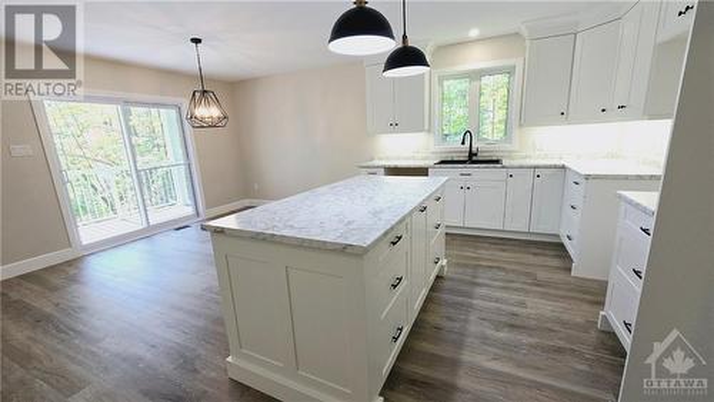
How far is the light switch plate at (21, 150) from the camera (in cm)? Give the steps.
Edge pixels: (10, 150), (32, 150)
True size ~ 25.2 cm
Apparent size = 32 - 10 = 22 px
Focal length ~ 290 px
Distance = focal length * true size / apparent size = 290 * 25.2 / 22 = 332.2 cm
